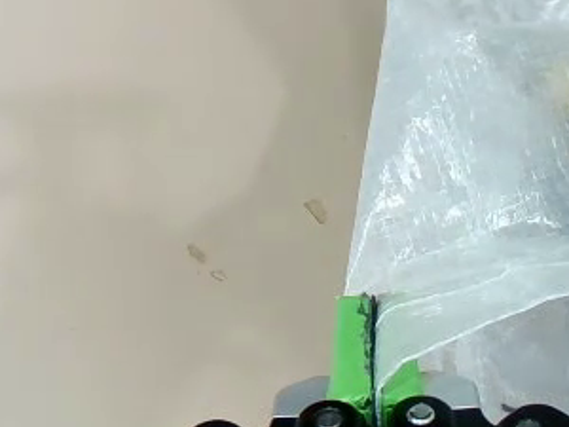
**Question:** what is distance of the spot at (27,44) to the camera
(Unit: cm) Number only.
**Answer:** 30.3

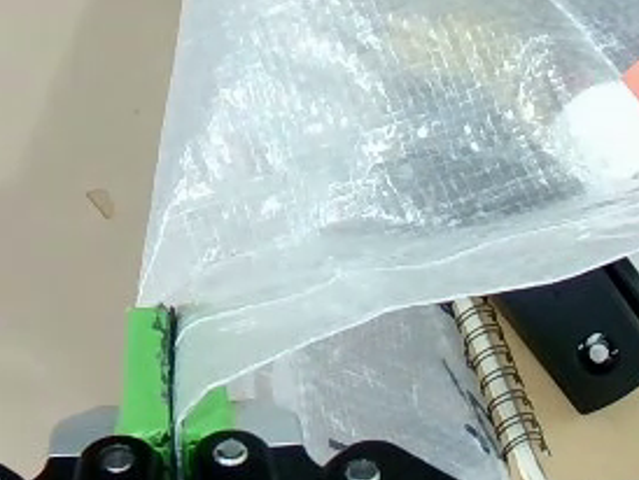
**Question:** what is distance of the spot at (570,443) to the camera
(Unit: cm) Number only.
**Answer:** 26.2

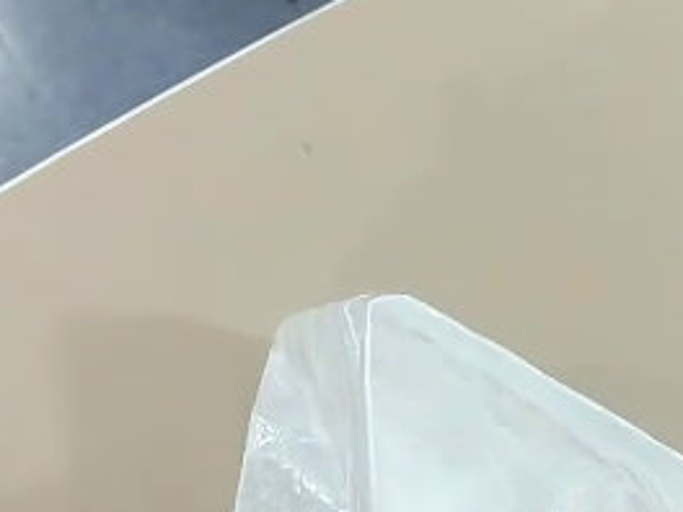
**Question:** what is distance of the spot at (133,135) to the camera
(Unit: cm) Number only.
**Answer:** 35.2

